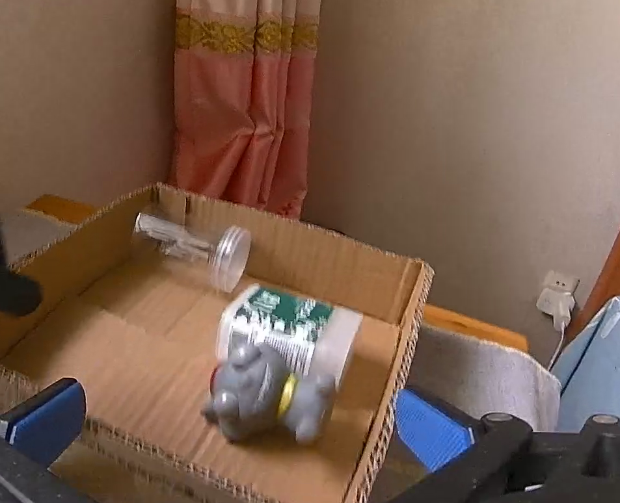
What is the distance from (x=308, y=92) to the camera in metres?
0.854

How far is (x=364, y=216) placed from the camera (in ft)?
3.718

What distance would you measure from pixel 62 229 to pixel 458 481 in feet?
1.576

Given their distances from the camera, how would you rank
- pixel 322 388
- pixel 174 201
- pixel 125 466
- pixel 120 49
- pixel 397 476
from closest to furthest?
pixel 125 466
pixel 322 388
pixel 397 476
pixel 174 201
pixel 120 49

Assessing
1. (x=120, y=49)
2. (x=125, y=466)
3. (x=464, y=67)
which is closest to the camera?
(x=125, y=466)

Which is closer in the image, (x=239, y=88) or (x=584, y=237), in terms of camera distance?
(x=239, y=88)

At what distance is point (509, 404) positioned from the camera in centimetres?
35.3

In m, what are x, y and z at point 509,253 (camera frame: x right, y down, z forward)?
(0.466, 0.000, 1.066)

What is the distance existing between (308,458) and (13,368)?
0.658ft

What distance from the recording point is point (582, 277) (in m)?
1.027

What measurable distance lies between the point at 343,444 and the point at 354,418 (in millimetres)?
24

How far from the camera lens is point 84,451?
0.196 m

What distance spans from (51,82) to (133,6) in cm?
20.0

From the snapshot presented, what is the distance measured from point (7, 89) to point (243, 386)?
18.56 inches

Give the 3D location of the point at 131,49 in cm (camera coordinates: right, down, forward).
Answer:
(-27.1, -32.4, 68.1)

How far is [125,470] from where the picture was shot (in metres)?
0.190

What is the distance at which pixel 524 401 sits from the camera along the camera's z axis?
0.359m

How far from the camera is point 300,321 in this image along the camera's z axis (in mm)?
307

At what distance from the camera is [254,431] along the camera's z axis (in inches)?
10.23

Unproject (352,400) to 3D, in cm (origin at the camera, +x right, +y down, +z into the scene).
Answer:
(3.0, 10.0, 31.6)

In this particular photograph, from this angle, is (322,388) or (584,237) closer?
(322,388)

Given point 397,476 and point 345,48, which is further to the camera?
point 345,48

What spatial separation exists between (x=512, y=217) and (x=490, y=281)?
170 mm
